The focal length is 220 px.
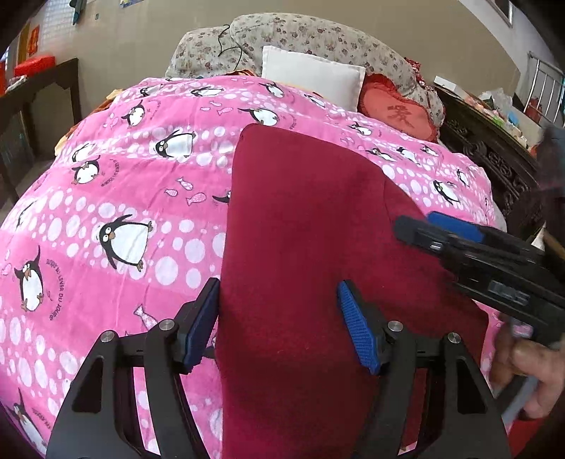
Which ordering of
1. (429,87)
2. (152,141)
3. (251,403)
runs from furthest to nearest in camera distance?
(429,87) > (152,141) > (251,403)

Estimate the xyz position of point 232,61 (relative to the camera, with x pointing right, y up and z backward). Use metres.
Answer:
(-0.184, 0.655, -0.643)

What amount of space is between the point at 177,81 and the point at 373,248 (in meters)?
0.54

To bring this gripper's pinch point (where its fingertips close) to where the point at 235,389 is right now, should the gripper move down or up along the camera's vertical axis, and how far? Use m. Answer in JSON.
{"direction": "down", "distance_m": 0.038}

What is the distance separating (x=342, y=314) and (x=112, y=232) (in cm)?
18.6

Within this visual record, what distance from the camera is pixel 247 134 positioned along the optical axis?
0.590 feet

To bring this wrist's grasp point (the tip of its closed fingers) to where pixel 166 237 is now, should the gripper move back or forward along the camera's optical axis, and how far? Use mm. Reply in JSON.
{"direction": "forward", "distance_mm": 33}

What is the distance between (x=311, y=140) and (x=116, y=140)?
0.862 feet

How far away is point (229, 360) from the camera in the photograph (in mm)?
86

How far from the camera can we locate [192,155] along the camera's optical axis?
22.7 centimetres

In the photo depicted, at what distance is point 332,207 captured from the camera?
14.0 cm

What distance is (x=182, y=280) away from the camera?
0.15 metres

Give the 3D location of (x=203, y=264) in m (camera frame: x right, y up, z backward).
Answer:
(-0.059, -0.026, -0.160)

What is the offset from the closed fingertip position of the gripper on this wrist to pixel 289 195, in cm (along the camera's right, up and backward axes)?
(0.7, 5.7, -0.6)

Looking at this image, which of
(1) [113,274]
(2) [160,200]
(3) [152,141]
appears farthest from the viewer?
(3) [152,141]

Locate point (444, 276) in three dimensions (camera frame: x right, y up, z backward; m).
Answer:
(0.124, -0.035, -0.127)

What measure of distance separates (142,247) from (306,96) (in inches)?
16.94

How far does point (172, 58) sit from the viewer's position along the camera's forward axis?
2.078 feet

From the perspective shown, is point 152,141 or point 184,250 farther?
point 152,141

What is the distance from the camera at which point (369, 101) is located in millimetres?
710

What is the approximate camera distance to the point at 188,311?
0.08 metres

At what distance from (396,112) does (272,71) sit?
1.667 ft

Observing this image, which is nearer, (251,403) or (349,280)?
(251,403)

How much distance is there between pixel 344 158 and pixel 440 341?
0.15 m

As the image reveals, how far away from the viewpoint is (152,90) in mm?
347

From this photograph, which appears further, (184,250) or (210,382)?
(184,250)

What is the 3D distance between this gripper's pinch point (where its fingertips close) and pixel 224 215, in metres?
0.10
